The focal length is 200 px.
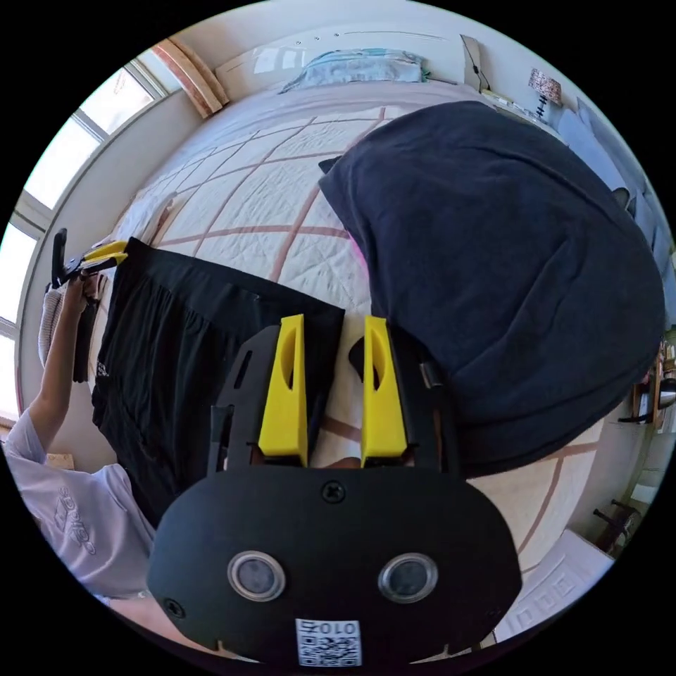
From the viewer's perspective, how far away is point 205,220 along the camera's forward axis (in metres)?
0.27

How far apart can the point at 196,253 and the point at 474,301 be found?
0.36 metres

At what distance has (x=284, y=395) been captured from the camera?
75mm

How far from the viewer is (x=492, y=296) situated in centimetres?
8.2

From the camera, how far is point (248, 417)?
67 millimetres

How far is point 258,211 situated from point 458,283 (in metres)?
0.28

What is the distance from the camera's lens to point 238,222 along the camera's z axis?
9.53 inches

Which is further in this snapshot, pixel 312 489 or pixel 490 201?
pixel 490 201

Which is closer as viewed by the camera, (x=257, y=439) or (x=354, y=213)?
(x=257, y=439)

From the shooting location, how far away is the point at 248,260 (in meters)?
0.22

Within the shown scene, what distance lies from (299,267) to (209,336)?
126 millimetres

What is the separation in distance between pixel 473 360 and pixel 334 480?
0.08 metres

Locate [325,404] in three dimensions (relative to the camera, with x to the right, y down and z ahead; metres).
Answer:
(-0.011, 0.051, 0.165)

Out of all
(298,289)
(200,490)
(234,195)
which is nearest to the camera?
(200,490)

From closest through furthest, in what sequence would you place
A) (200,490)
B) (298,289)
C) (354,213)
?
1. (200,490)
2. (354,213)
3. (298,289)

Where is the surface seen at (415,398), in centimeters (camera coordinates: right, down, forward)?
(3.1, 2.2, 7.5)

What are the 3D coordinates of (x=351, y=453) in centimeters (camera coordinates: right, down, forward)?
(1.1, 9.3, 15.5)

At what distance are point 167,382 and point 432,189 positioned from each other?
0.34 meters

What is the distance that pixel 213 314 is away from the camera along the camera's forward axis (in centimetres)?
19.9

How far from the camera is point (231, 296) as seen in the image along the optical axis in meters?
0.20

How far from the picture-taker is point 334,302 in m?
0.19

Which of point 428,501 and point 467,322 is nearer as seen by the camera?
point 428,501

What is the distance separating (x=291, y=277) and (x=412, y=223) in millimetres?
134
